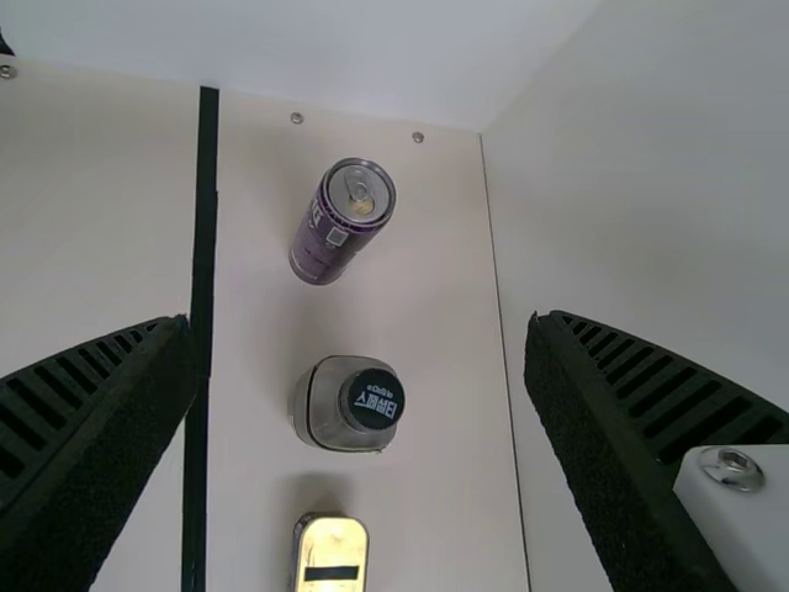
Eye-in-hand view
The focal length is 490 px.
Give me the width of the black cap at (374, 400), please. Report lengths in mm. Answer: About 40 mm, judging by the image.
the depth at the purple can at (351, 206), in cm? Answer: Depth: 34.7 cm.
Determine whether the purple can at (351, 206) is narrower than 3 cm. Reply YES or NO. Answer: NO.
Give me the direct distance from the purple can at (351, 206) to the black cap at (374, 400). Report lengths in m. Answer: Roughly 0.138 m.
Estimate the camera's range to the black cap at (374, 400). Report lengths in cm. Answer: It's 30.0 cm away.
